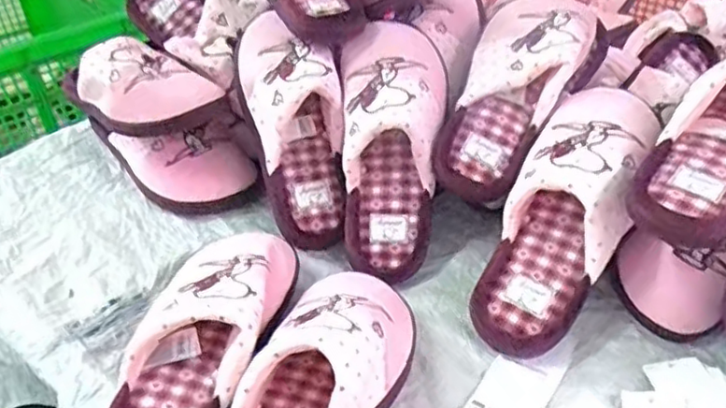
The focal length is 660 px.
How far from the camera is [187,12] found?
2.369ft

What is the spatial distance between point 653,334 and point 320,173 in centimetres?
31.9

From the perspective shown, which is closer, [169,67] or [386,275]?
[386,275]

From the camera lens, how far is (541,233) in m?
0.541

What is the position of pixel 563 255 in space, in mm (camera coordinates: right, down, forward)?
(161, 41, 530)

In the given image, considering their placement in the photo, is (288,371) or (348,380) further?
(288,371)

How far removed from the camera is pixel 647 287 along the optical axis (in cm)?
52.4

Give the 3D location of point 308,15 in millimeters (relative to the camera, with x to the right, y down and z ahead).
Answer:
(-49, -170, 591)

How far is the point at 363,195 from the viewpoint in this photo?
1.950 ft

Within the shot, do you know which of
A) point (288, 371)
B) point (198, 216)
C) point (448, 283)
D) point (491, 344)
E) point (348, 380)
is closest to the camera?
point (348, 380)

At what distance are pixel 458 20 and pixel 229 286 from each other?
365 millimetres

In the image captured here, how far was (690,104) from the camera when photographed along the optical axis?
1.634ft

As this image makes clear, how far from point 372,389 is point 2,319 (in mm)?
317

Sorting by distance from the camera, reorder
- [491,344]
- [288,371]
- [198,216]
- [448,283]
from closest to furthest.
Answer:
[288,371]
[491,344]
[448,283]
[198,216]

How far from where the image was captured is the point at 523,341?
51.1 centimetres

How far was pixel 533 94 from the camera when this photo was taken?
60.2cm

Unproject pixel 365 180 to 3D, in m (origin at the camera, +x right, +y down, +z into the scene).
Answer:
(0.003, -0.022, 0.596)

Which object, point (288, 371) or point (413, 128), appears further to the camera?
point (413, 128)

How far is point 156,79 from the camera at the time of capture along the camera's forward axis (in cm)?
62.7

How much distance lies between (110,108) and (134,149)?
48 millimetres

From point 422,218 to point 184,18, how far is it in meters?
0.358

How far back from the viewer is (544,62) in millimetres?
570

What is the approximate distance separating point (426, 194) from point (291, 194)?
0.124 meters
